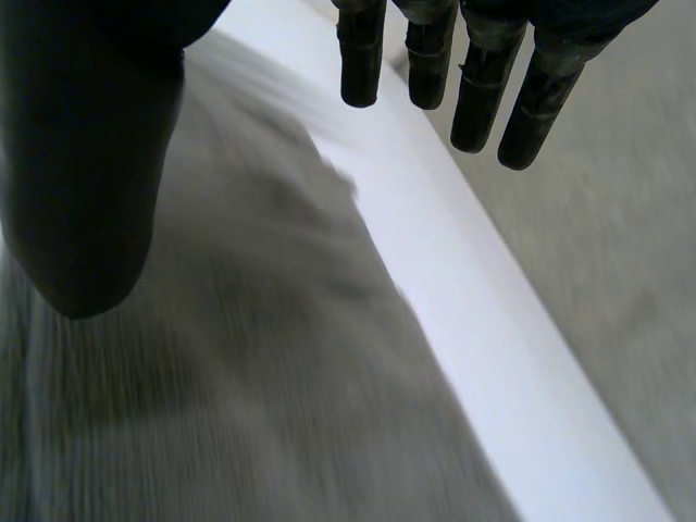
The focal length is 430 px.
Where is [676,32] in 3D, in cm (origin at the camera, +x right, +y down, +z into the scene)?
(42.3, -28.7, 54.1)

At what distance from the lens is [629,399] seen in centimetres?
53.2

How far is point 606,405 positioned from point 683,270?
192 millimetres

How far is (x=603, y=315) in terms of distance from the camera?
1.842 feet

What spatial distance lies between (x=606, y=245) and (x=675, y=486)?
295 mm

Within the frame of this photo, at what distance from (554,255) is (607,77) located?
0.836ft

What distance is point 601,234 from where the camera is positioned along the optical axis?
572 millimetres

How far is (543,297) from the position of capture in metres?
0.61

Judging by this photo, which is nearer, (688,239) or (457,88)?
(688,239)

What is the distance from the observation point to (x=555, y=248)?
0.61 meters

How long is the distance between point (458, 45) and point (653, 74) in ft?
1.03

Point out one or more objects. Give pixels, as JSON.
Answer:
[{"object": "towel", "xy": [250, 381]}]

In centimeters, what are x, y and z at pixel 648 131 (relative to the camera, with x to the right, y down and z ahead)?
(39.4, -16.4, 54.9)

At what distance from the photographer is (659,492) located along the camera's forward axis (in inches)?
19.81

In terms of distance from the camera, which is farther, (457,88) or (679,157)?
(457,88)

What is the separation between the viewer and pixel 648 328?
1.730 ft

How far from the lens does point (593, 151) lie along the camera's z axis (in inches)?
23.19
